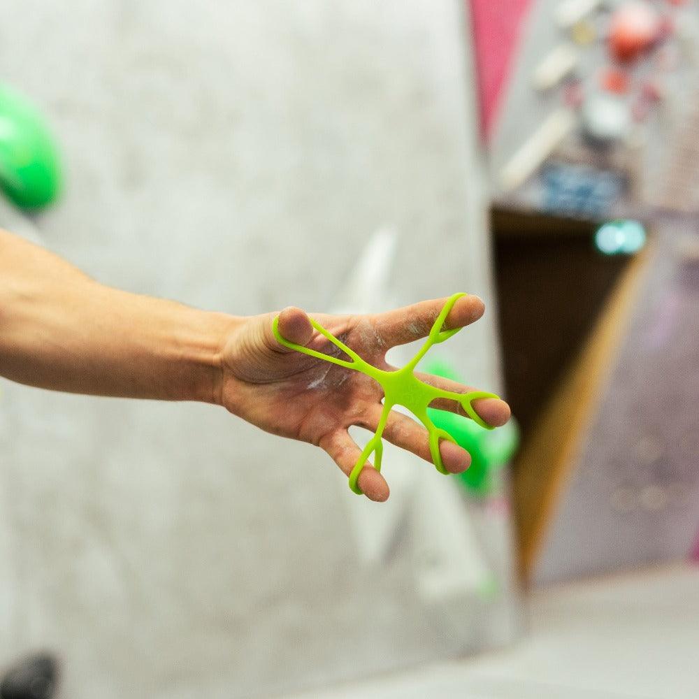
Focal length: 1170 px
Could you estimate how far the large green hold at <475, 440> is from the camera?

approximately 7.4 feet

